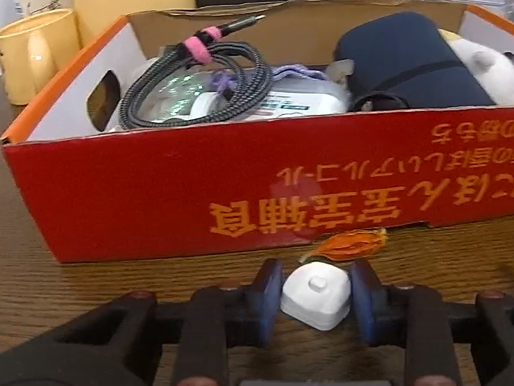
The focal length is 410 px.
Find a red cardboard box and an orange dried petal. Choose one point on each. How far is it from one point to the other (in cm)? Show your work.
Red cardboard box: pixel (299, 181), depth ≈ 16.3 cm
Orange dried petal: pixel (351, 245), depth ≈ 17.7 cm
Difference in the image plane ≈ 3.6 cm
Depth difference = 17.7 - 16.3 = 1.4 cm
Distance = sqrt(difference in the image plane^2 + depth difference^2) = sqrt(3.6^2 + 1.4^2) = 3.9 cm
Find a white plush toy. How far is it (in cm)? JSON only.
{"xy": [495, 72], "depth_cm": 23.1}
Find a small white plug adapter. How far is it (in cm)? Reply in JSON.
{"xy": [316, 294], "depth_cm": 13.4}
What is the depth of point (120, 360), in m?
0.064
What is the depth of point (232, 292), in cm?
10.1
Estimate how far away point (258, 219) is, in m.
0.172
